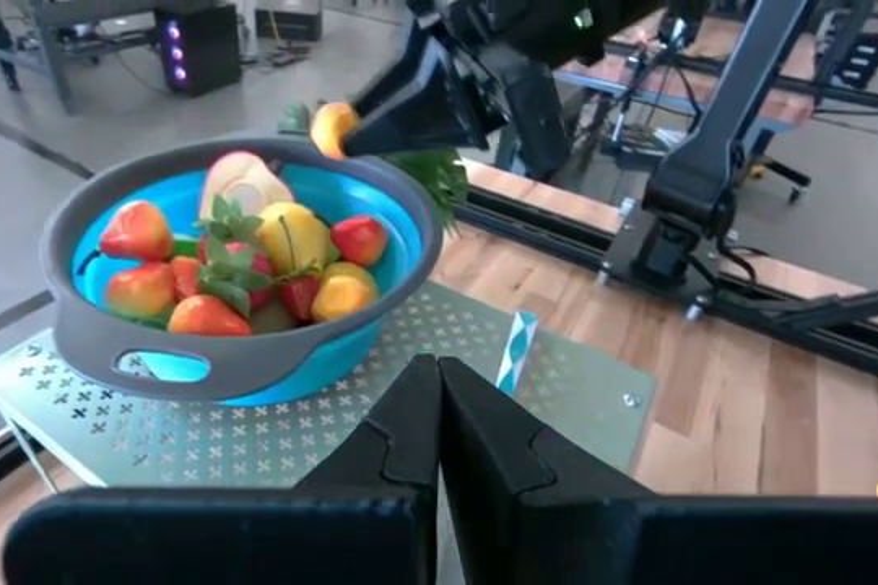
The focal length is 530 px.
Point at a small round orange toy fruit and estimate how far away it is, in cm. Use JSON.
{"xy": [337, 119], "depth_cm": 29.2}
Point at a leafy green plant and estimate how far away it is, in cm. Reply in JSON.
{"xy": [434, 168], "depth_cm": 41.1}
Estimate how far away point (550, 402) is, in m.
0.295
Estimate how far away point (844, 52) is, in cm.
136.9
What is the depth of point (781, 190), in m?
2.754
